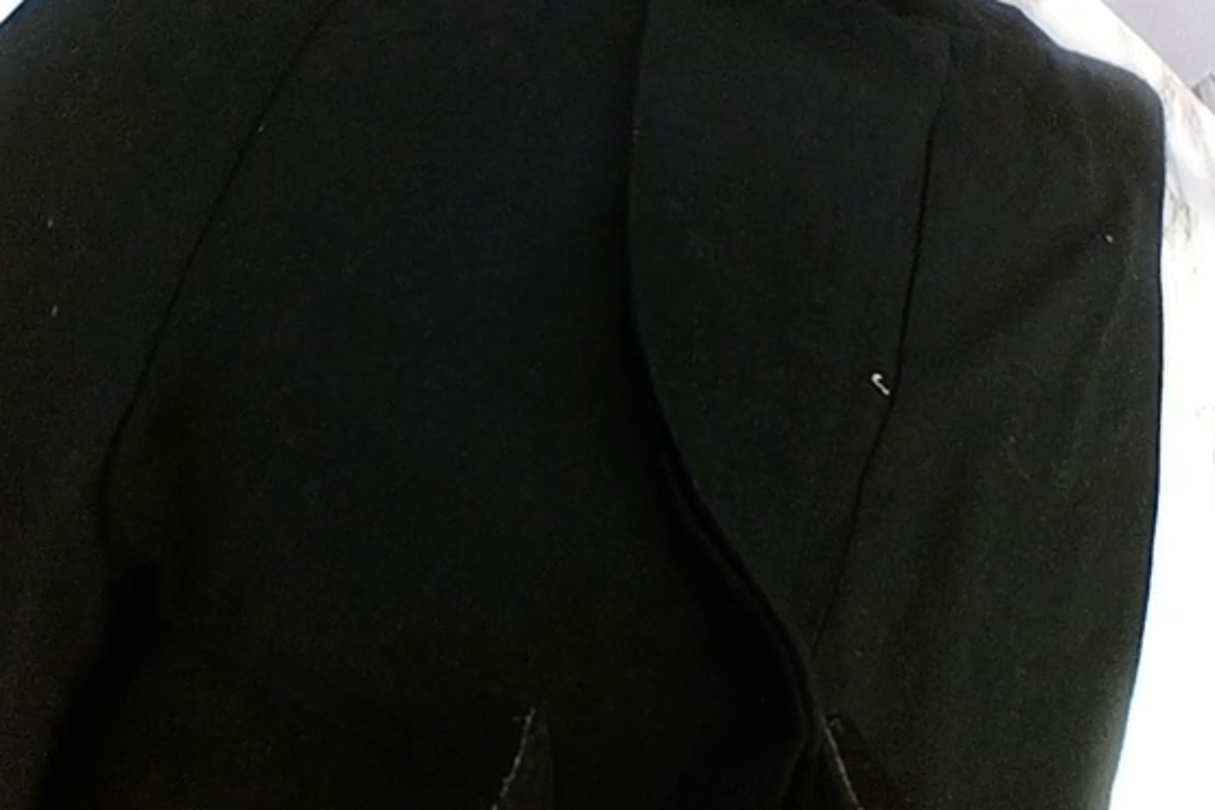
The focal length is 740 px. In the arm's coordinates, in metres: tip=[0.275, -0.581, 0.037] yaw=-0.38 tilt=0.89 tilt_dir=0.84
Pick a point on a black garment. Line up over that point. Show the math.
Black garment: at (454, 274)
Where the gripper would land: (644, 741)
Gap right in the image: about -0.035 m
Gap up in the image: about 0.074 m
Image right, in the arm's axes = (cos(yaw), sin(yaw)) = (cos(-0.38), sin(-0.38)) = (0.929, -0.371)
Image up, in the arm's axes = (-sin(yaw), cos(yaw)) = (0.371, 0.929)
Move = gap right * image right + gap up * image up = -0.035 * (0.929, -0.371) + 0.074 * (0.371, 0.929) = (-0.005, 0.082) m
Goal = tip + move = (0.275, -0.581) + (-0.005, 0.082) = (0.270, -0.499) m
Distance to move = sqrt((-0.005)^2 + 0.082^2) = 0.082 m
Lined up before moving (within 0.02 m)? 0.082 >= 0.02, so no
